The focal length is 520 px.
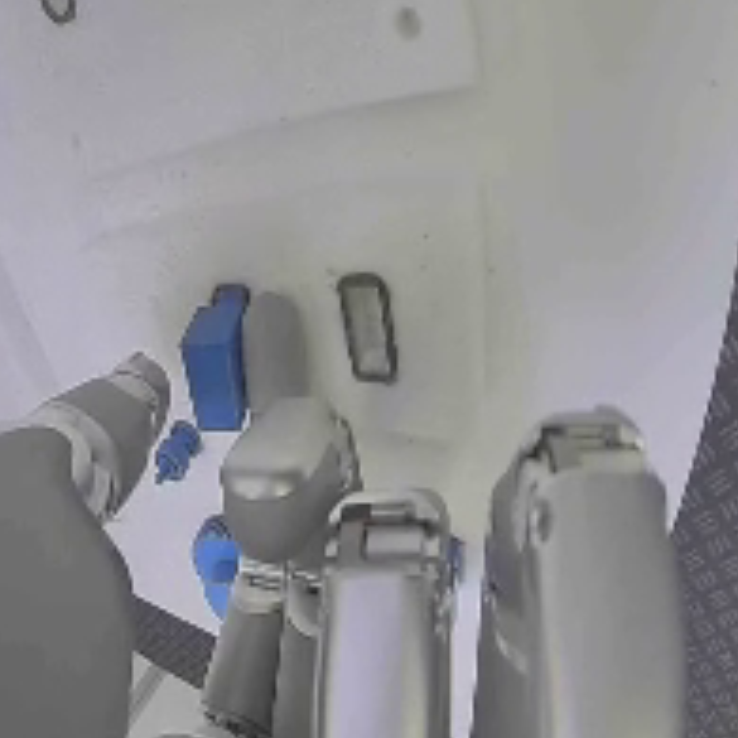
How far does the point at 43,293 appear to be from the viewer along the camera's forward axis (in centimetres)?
16.6

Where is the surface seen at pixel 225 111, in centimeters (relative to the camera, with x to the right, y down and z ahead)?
(-2.8, -4.4, 10.2)

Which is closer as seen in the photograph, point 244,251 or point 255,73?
point 255,73

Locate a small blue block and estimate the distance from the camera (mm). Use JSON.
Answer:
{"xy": [213, 346], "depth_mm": 114}

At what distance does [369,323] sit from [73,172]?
0.298 feet

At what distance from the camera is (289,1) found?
0.087 m

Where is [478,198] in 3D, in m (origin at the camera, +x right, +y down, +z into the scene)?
(0.022, -0.026, 0.102)

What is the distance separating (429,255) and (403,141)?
19 millimetres

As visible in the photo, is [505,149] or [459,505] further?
[459,505]

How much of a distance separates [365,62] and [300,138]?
0.072 feet

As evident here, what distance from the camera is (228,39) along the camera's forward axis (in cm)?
9.3

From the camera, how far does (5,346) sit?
7.06 inches

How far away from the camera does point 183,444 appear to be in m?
0.176

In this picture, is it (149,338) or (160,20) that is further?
(149,338)

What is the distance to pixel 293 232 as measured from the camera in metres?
0.116

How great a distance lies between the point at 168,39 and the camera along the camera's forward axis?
0.096 meters

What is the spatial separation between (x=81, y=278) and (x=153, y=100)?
0.073 metres

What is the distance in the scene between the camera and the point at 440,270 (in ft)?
0.357
